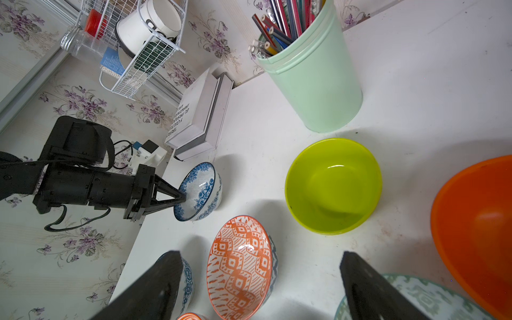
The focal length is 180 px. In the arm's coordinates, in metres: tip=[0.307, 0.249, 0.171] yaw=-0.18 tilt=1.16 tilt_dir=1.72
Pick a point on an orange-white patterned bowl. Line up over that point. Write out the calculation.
Orange-white patterned bowl: pixel (242, 259)
Spot straight below the gripper: (346, 276)
Error right in the image ≈ -0.147 m
Error up in the image ≈ 0.024 m
Image right, in the arm's axes = (cos(yaw), sin(yaw)) = (cos(-0.18), sin(-0.18)) = (0.984, -0.179)
Image up, in the arm's axes = (-sin(yaw), cos(yaw)) = (0.179, 0.984)
Move = error right * image right + error up * image up = -0.147 * (0.984, -0.179) + 0.024 * (0.179, 0.984) = (-0.140, 0.050) m
Goal = tip + move = (0.307, 0.249) + (-0.140, 0.050) = (0.167, 0.299) m
Length of the move = sqrt((-0.140)^2 + 0.050^2) = 0.149 m
Lined up before moving (within 0.02 m)? 0.149 >= 0.02, so no
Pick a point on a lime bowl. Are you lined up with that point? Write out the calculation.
Lime bowl: pixel (333, 184)
Spot straight below the gripper: (346, 276)
Error right in the image ≈ 0.011 m (measured parallel to the ground, though from here the point appears left of the landing spot)
Error up in the image ≈ 0.100 m
Image right, in the arm's axes = (cos(yaw), sin(yaw)) = (cos(-0.18), sin(-0.18)) = (0.984, -0.179)
Image up, in the arm's axes = (-sin(yaw), cos(yaw)) = (0.179, 0.984)
Move = error right * image right + error up * image up = 0.011 * (0.984, -0.179) + 0.100 * (0.179, 0.984) = (0.029, 0.096) m
Goal = tip + move = (0.307, 0.249) + (0.029, 0.096) = (0.336, 0.345) m
Length of the move = sqrt(0.029^2 + 0.096^2) = 0.100 m
Lined up (within 0.02 m)? 0.100 >= 0.02, so no
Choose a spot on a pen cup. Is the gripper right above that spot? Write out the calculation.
Pen cup: pixel (312, 72)
Spot straight below the gripper: (346, 276)
Error right in the image ≈ 0.039 m (measured parallel to the ground, though from here the point appears left of the landing spot)
Error up in the image ≈ 0.193 m
Image right, in the arm's axes = (cos(yaw), sin(yaw)) = (cos(-0.18), sin(-0.18)) = (0.984, -0.179)
Image up, in the arm's axes = (-sin(yaw), cos(yaw)) = (0.179, 0.984)
Move = error right * image right + error up * image up = 0.039 * (0.984, -0.179) + 0.193 * (0.179, 0.984) = (0.073, 0.183) m
Goal = tip + move = (0.307, 0.249) + (0.073, 0.183) = (0.380, 0.432) m
Length of the move = sqrt(0.073^2 + 0.183^2) = 0.197 m
Lined up (within 0.02 m)? 0.197 >= 0.02, so no
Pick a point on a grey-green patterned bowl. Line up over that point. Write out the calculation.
Grey-green patterned bowl: pixel (441, 304)
Spot straight below the gripper: (346, 276)
Error right in the image ≈ 0.072 m
Error up in the image ≈ -0.020 m
Image right, in the arm's axes = (cos(yaw), sin(yaw)) = (cos(-0.18), sin(-0.18)) = (0.984, -0.179)
Image up, in the arm's axes = (-sin(yaw), cos(yaw)) = (0.179, 0.984)
Move = error right * image right + error up * image up = 0.072 * (0.984, -0.179) + (-0.020) * (0.179, 0.984) = (0.067, -0.033) m
Goal = tip + move = (0.307, 0.249) + (0.067, -0.033) = (0.374, 0.216) m
Length of the move = sqrt(0.067^2 + (-0.033)^2) = 0.075 m
Lined up before moving (within 0.02 m)? 0.075 >= 0.02, so no
